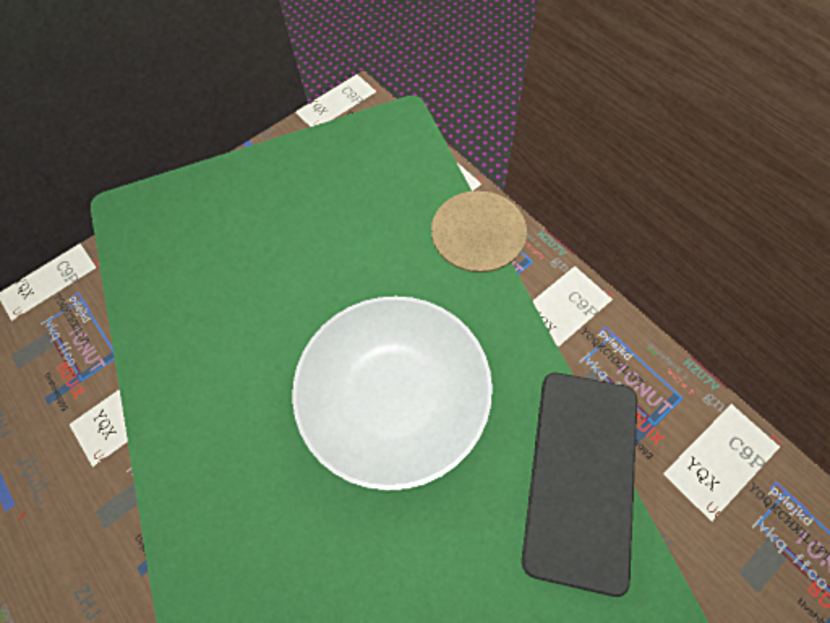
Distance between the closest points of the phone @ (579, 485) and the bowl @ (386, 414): 46 millimetres
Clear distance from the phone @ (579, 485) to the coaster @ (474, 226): 106 millimetres
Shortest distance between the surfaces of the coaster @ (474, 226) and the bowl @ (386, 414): 61 millimetres
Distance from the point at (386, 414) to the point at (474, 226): 193 millimetres
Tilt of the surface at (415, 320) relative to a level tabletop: 44°
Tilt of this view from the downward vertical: 25°
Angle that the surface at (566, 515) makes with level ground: 0°
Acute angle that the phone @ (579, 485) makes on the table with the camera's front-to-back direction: 16°
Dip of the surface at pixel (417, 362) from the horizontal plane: 1°
